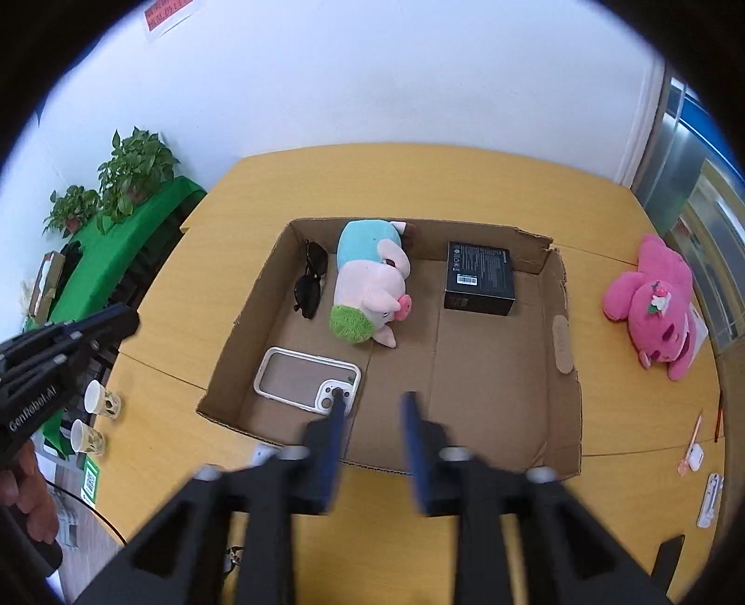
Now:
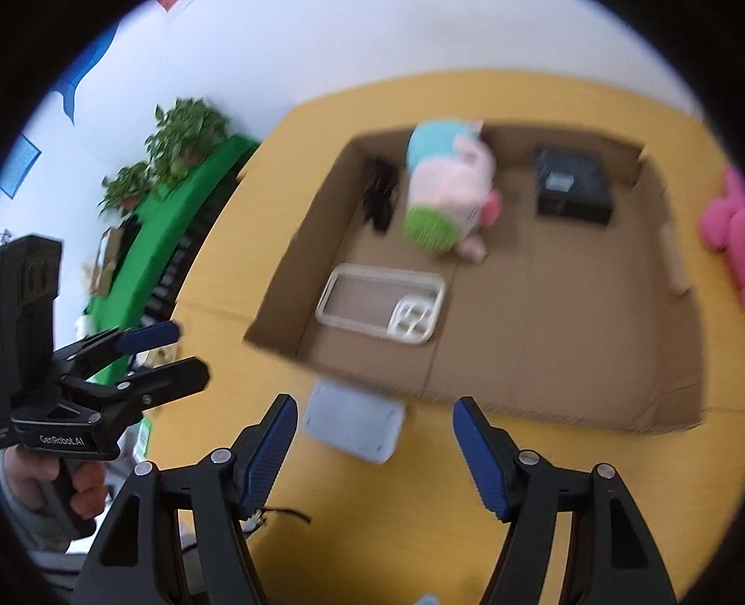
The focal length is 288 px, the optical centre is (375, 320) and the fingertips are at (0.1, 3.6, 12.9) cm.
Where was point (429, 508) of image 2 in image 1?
[359, 549]
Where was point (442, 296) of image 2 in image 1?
[359, 379]
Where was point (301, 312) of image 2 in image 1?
[240, 388]
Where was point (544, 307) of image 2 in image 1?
[444, 387]
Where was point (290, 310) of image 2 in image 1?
[231, 387]
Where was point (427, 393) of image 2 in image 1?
[347, 460]
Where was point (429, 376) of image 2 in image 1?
[348, 446]
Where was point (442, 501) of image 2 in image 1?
[369, 543]
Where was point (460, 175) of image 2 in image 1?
[379, 279]
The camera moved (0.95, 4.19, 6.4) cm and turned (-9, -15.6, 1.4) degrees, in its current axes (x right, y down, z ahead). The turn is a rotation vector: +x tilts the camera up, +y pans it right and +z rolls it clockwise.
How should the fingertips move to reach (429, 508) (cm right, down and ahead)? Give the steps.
Same point in image 1: (359, 549)
Lens distortion: too large to triangulate
Estimated depth ~ 21.8 cm
Right of the camera ~ 4.9 cm
Down from the camera ~ 17.2 cm
From the fingertips = (right, down, depth) - fingertips = (4.9, 17.2, 21.8) - (0.1, 3.6, 12.9) = (4.8, 13.6, 8.9) cm
Would the fingertips close on that exact spot? no
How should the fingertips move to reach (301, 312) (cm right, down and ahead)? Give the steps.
Same point in image 1: (240, 388)
Lens distortion: too large to triangulate
Estimated depth ~ 33.5 cm
Right of the camera ~ -8.9 cm
Down from the camera ~ -0.9 cm
From the fingertips = (right, down, depth) - fingertips = (-8.9, -0.9, 33.5) - (0.1, 3.6, 12.9) = (-9.0, -4.5, 20.6) cm
Would the fingertips close on that exact spot? no
